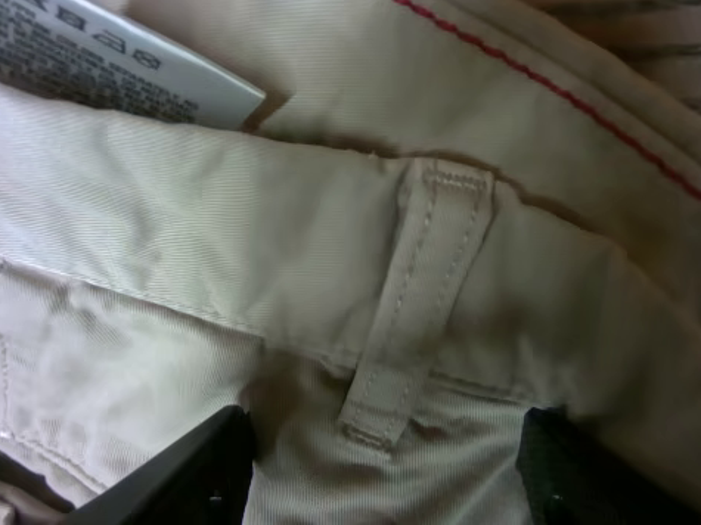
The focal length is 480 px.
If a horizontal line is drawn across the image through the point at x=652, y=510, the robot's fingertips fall above it.
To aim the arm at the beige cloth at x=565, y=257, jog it 30 mm right and 39 mm up.
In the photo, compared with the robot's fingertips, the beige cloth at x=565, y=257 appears higher.
